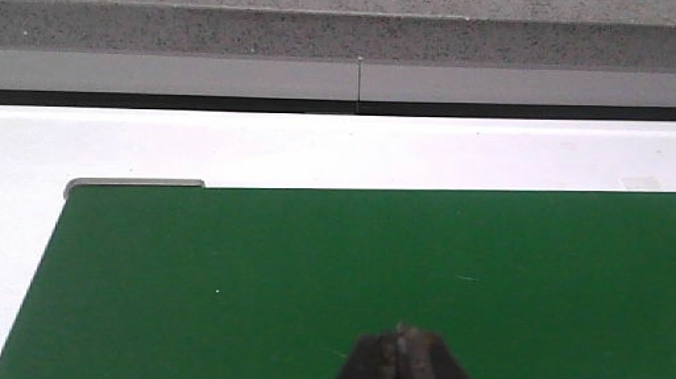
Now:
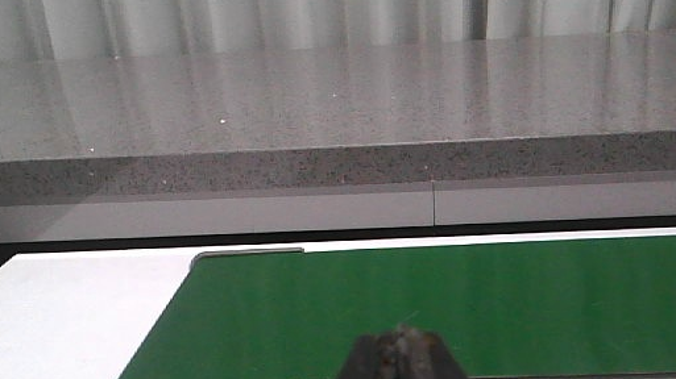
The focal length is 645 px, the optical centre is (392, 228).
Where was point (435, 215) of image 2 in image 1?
[360, 89]
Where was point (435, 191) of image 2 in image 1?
[361, 64]
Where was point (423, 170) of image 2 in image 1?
[349, 45]
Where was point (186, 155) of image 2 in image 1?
[49, 4]
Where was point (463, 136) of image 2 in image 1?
[399, 6]
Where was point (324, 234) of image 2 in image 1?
[231, 102]
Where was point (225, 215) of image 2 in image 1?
[109, 73]
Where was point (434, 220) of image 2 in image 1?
[357, 95]
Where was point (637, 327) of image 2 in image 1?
[559, 338]
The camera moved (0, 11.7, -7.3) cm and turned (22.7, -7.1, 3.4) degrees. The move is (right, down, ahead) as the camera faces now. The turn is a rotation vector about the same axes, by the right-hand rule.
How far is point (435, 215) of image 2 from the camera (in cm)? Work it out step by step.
Match in image 1: (360, 89)
Lens distortion: small
Without the rotation = (360, 89) rotated by (-22.7, 7.1, -3.4) degrees = (441, 348)
Shift in y = 348 - 215 = 133 px
Pixels from centre = 348 - 228 = 120 px
Depth = (focal length * move down - pixels from centre * move ahead) / shift = (645 * 11.7 - 120 * (-7.3)) / 133 = (7546.5 - (-876)) / 133 = 8422.5 / 133 = 63.3 cm
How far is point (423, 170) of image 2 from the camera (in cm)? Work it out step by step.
Match in image 1: (349, 45)
Lens distortion: small
Without the rotation = (349, 45) rotated by (-22.7, 7.1, -3.4) degrees = (427, 306)
Shift in y = 306 - 170 = 136 px
Pixels from centre = 306 - 228 = 78 px
Depth = (focal length * move down - pixels from centre * move ahead) / shift = (645 * 11.7 - 78 * (-7.3)) / 136 = (7546.5 - (-569.4)) / 136 = 8115.9 / 136 = 59.7 cm
